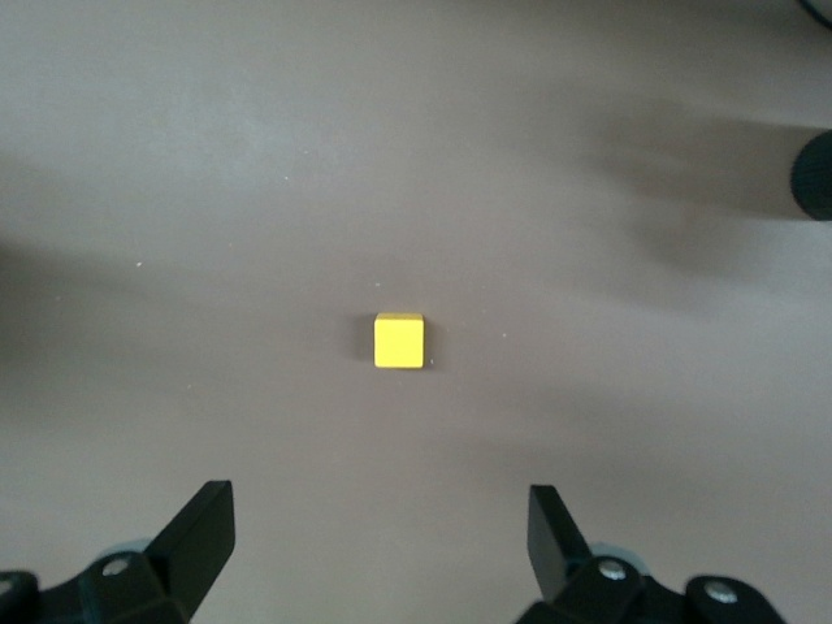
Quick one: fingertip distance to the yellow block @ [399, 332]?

Approx. 14.2in.

